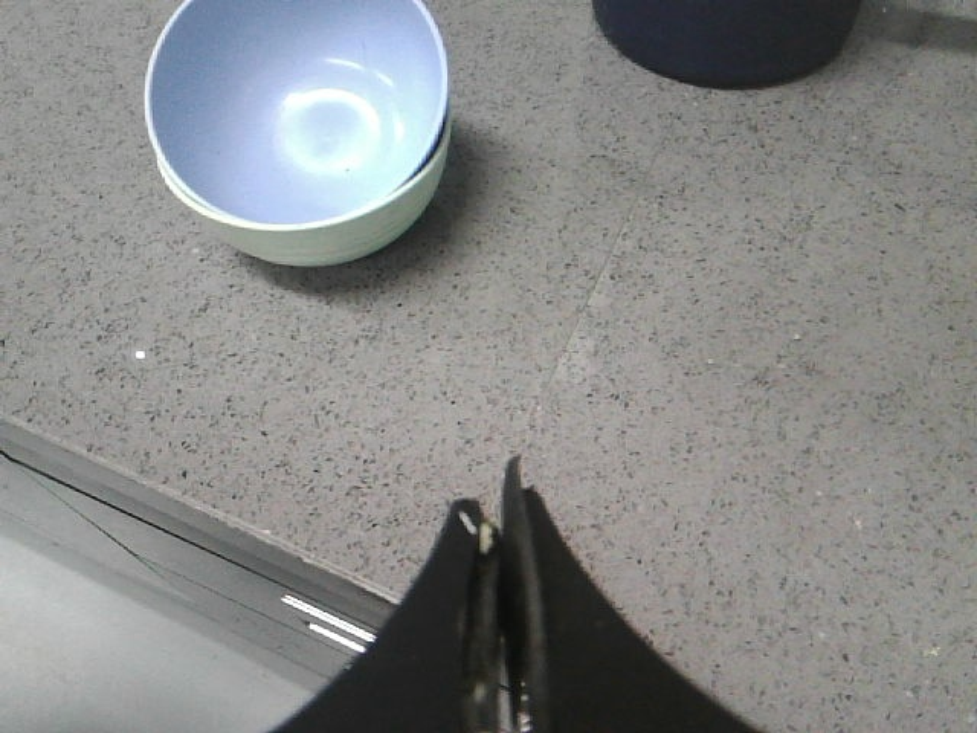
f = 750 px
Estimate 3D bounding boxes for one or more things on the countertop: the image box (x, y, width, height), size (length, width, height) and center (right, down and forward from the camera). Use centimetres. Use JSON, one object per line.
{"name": "light green bowl", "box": [157, 118, 293, 148], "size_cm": [12.1, 3.8, 5.4], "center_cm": [-7.2, -5.8, 34.0]}

